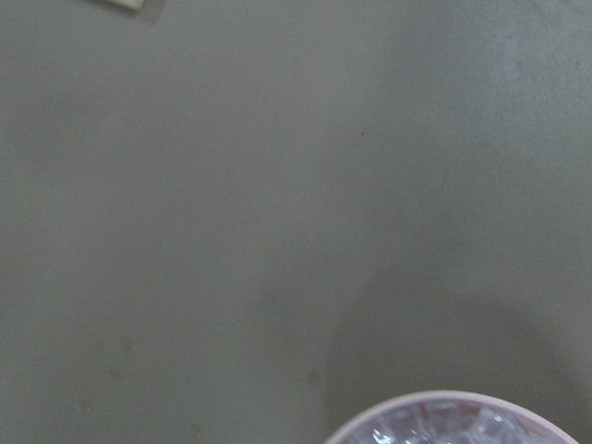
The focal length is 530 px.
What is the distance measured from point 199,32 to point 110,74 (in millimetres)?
92

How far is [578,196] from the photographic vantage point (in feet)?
1.29

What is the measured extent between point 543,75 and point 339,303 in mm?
246

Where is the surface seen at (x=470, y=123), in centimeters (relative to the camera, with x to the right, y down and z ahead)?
(14.1, -8.0, 42.1)

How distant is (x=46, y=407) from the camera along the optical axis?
0.47 m

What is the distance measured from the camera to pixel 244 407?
16.98 inches

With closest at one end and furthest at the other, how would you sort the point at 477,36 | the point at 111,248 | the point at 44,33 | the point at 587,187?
the point at 587,187 < the point at 477,36 < the point at 111,248 < the point at 44,33

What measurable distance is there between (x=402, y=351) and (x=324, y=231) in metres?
0.11

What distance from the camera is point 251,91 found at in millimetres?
467

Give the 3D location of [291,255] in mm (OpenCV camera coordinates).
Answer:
(-3, 27, 439)

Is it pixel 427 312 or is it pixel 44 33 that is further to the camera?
pixel 44 33

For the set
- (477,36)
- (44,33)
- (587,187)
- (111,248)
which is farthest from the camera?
(44,33)

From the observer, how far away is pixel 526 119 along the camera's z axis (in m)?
0.41

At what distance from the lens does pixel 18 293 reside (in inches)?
19.31

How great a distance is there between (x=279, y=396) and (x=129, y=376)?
13.0cm

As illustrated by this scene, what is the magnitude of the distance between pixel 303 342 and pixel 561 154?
0.25 m

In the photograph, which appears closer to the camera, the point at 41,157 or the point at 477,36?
the point at 477,36

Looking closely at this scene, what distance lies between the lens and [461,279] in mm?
406

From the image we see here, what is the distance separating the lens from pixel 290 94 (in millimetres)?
458

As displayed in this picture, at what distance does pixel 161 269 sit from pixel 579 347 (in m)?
0.34

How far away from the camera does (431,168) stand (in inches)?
16.64

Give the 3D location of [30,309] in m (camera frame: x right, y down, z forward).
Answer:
(-0.235, 0.077, 0.486)

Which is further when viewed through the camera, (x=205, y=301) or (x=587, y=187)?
(x=205, y=301)
